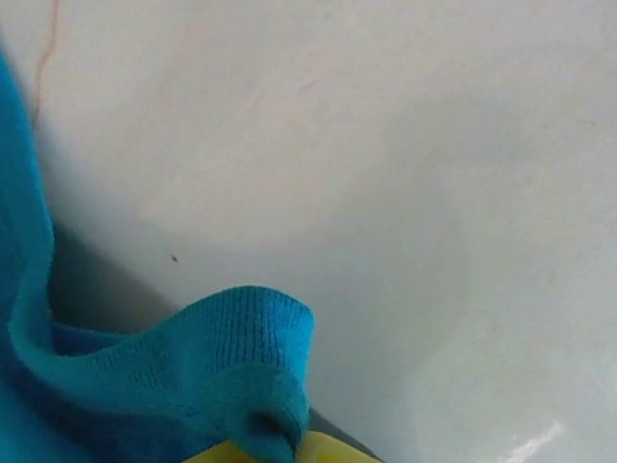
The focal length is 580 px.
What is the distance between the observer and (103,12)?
0.139m

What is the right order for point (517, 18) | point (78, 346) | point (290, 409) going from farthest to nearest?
point (78, 346) → point (517, 18) → point (290, 409)

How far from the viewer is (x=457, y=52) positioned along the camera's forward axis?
123 millimetres

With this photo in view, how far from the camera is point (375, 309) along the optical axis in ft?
0.442

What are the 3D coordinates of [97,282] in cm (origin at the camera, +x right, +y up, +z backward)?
(-5.6, -1.4, -15.0)

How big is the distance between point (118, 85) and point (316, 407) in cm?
9.3

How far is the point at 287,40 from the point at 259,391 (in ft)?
0.269

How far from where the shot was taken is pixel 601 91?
0.119 metres

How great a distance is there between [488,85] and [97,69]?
3.62 inches

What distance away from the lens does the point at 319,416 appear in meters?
0.141

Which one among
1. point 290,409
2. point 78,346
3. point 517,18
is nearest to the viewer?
point 290,409

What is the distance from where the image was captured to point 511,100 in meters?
0.122

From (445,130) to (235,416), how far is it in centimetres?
7.7

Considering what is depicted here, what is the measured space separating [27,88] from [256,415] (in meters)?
0.112

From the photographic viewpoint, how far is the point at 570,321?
0.413 ft

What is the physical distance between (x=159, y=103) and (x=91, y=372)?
0.065 meters

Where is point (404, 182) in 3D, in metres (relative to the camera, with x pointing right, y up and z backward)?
(0.021, 0.011, -0.129)

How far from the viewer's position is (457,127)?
12.5cm

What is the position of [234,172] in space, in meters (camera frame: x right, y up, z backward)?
(-0.018, 0.014, -0.138)

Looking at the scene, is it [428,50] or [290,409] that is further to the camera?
[428,50]

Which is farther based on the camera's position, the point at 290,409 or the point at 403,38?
the point at 403,38

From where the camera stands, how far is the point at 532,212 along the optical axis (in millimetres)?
124
